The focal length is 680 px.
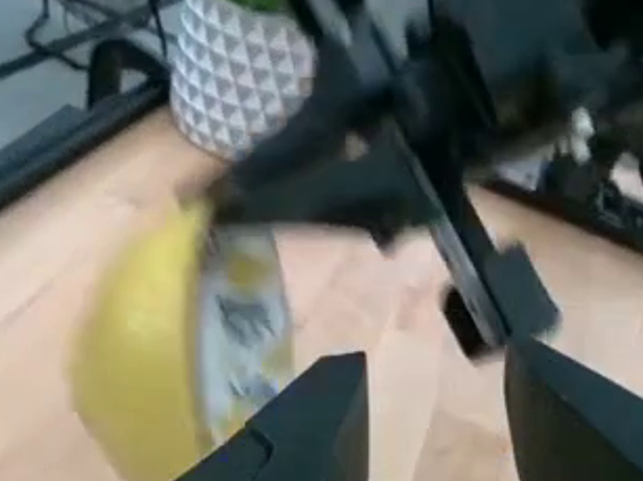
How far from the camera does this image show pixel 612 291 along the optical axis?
554mm

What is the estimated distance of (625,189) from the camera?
66.7cm

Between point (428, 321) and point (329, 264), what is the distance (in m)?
0.081

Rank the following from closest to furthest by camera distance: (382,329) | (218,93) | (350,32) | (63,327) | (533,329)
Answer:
1. (533,329)
2. (350,32)
3. (63,327)
4. (382,329)
5. (218,93)

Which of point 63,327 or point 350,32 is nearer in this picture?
point 350,32

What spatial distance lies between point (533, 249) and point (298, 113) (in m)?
0.378

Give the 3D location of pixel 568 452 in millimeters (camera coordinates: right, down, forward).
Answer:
(29, 25, 78)

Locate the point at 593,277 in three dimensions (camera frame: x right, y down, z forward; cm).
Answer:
(23.3, 3.1, 56.4)

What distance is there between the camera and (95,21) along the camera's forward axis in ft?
7.771

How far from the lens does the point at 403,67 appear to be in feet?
0.807

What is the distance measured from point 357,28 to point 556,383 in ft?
0.645

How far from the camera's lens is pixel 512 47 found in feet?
0.660

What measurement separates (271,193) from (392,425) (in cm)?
20.2

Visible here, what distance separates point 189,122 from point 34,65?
1.966 metres

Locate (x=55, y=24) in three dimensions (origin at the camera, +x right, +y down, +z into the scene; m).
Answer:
(-0.963, -0.789, 2.530)

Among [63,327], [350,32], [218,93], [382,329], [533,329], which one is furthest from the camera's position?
[218,93]

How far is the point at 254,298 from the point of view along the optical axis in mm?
271

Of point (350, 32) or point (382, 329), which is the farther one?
point (382, 329)

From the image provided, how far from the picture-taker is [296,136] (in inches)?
9.74

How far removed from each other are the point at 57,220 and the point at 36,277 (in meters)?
0.055

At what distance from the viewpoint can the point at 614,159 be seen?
2.026ft

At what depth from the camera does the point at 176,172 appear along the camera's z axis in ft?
1.741

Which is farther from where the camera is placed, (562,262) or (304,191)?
(562,262)
